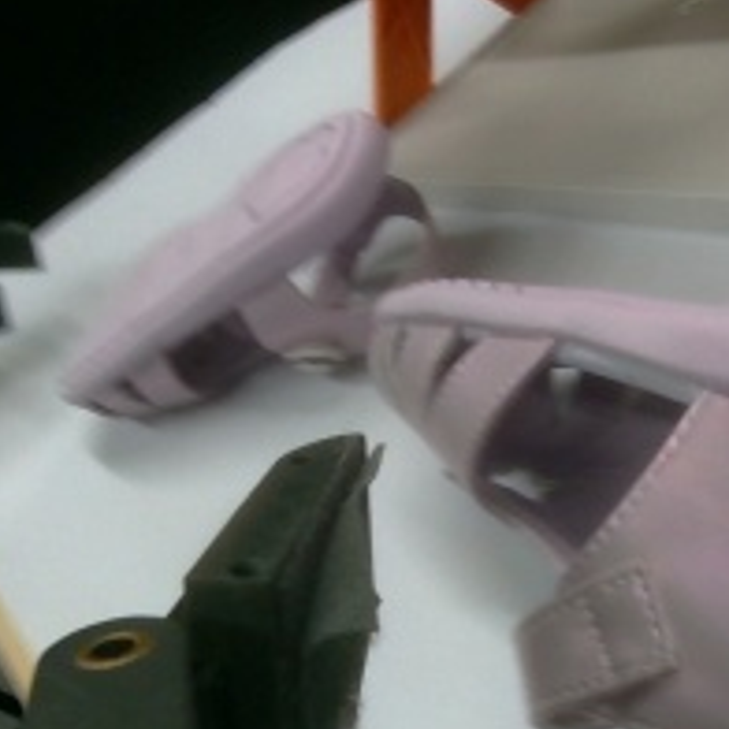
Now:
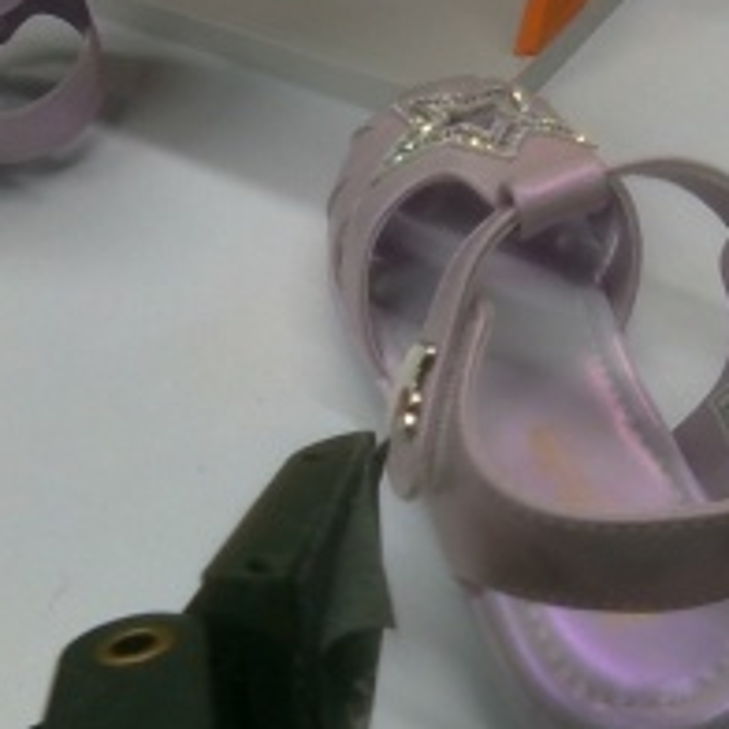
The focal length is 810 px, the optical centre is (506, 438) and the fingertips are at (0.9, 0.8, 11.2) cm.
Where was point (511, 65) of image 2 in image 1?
out of view
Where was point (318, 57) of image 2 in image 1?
[640, 193]
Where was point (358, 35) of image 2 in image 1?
[683, 160]
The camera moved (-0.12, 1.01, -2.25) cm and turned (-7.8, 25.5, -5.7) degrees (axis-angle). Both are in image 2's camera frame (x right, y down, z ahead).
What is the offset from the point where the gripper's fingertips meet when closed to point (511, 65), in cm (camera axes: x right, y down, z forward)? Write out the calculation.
Same point in image 1: out of view, so can't triangulate
Depth ≈ 25.6 cm
Right of the camera = (x - centre x) · depth / focal length = (511 - 506) · 25.6 / 810 = 0.2 cm
Down from the camera = (y - centre y) · depth / focal length = (65 - 438) · 25.6 / 810 = -11.8 cm
Offset = (right, down, depth) - fingertips = (0.2, -11.8, 25.6) - (0.9, 0.8, 11.2) = (-0.7, -12.6, 14.4) cm
Between the fingers? no
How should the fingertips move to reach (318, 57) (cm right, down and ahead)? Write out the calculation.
Same point in image 1: (640, 193)
Lens distortion: small, but the parallax is too slight for a reliable depth
Depth ≈ 26.3 cm
Right of the camera ≈ -6.2 cm
Down from the camera ≈ -12.5 cm
Offset = (right, down, depth) - fingertips = (-6.2, -12.5, 26.3) - (0.9, 0.8, 11.2) = (-7.1, -13.3, 15.1) cm
Between the fingers? no
